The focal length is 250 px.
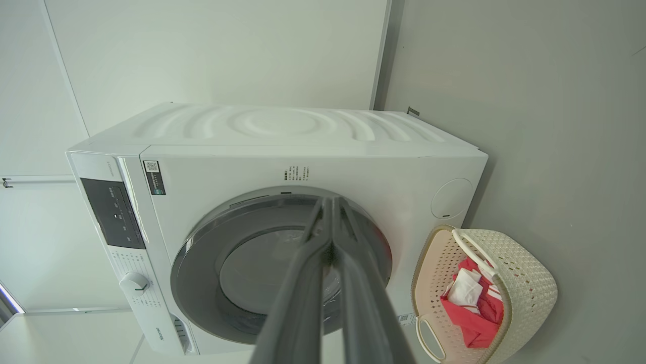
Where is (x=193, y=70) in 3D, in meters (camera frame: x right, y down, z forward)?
(-0.378, -0.326, 0.726)

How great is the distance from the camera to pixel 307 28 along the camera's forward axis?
2.446 feet

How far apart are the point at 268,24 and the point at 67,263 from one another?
1175 mm

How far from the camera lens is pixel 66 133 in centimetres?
72.1

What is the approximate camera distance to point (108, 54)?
67.6cm

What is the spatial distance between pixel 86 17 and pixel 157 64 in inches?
7.99

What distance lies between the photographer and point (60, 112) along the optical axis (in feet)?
2.288

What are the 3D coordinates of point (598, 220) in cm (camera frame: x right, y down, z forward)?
(33.2, 4.7, 28.2)

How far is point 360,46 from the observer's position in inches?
31.03

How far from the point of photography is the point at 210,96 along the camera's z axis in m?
0.768

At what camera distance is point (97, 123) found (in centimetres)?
72.3

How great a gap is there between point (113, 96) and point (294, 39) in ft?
1.841

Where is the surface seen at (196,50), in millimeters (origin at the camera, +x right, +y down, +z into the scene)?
(-363, -377, 711)

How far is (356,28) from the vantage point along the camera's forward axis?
770 millimetres

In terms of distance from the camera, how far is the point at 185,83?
73.8cm

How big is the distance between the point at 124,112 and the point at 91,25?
0.785 feet
